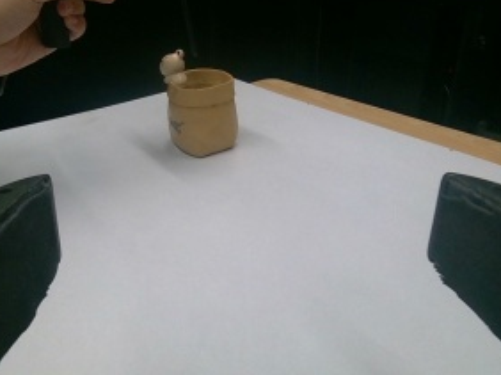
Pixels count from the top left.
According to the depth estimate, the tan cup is 40.4 centimeters from the camera.
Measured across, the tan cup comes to 7.0 centimeters.
